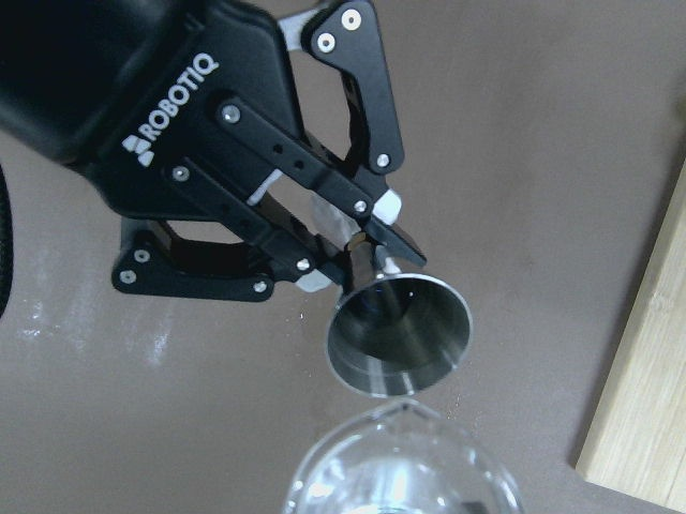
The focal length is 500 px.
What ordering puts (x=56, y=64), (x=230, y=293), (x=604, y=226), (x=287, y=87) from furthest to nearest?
(x=604, y=226)
(x=230, y=293)
(x=287, y=87)
(x=56, y=64)

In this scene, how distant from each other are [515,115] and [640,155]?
3.98 inches

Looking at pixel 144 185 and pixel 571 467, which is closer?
pixel 144 185

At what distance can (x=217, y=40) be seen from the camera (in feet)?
0.47

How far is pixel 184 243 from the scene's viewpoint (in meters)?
0.20

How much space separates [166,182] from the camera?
164 millimetres

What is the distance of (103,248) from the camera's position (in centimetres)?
39.1

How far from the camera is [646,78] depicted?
0.38 m

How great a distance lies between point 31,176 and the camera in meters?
0.39

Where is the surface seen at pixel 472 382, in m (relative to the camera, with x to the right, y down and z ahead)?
(0.101, 0.100, 0.390)

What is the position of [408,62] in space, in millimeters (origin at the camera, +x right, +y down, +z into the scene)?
(50, -148, 381)

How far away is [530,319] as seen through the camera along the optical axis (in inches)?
15.23

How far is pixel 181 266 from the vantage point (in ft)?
0.61

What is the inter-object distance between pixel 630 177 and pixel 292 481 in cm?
35.6

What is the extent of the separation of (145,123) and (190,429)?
1.017 feet

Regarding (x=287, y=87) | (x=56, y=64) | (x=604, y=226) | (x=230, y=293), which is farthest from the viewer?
(x=604, y=226)

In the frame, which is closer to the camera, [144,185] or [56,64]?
[56,64]

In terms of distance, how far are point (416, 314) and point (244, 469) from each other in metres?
0.28

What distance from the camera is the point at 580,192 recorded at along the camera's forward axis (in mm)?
382

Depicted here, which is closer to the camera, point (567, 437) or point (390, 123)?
point (390, 123)

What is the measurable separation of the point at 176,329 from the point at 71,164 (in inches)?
10.38

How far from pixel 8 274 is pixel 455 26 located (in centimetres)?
34.3

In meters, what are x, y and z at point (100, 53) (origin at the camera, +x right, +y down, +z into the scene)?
(-0.063, -0.053, 0.128)
